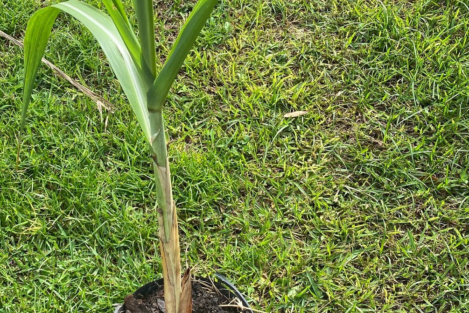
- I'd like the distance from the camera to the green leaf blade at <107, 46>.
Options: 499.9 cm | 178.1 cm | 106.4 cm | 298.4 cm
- 106.4 cm
